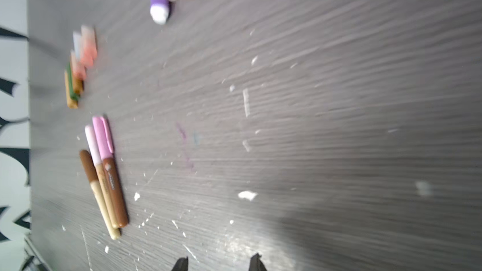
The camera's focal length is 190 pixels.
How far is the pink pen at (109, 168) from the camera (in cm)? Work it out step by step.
True size ≈ 13.6 cm
Edges: (98, 116), (123, 226)
Apparent size = √((123 - 98)² + (226 - 116)²) = 113 px
Depth = focal length · true size / apparent size = 190 · 13.6 / 113 = 22.9 cm
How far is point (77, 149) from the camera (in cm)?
32.3
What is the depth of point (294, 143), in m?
0.108
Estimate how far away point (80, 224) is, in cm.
31.5
